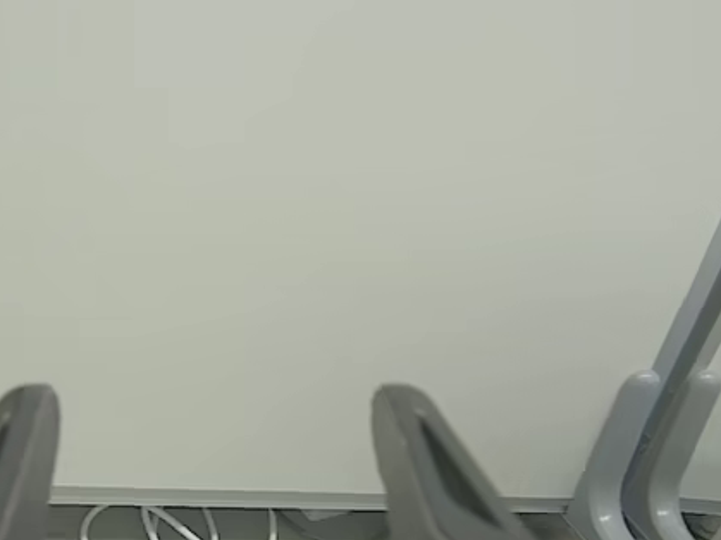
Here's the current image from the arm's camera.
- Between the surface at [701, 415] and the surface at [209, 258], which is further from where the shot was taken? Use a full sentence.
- Given the surface at [209, 258] and the surface at [701, 415], the farther one from the lens is the surface at [701, 415].
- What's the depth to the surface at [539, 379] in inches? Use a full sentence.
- The surface at [539, 379] has a depth from the camera of 32.8 inches.
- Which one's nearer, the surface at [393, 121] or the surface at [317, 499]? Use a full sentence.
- Between the surface at [393, 121] and the surface at [317, 499], the lens is nearest to the surface at [393, 121].
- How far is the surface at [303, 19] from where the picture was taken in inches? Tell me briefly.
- The depth of the surface at [303, 19] is 24.4 inches.
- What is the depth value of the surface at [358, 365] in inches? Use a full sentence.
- The camera sees the surface at [358, 365] at a depth of 30.0 inches.
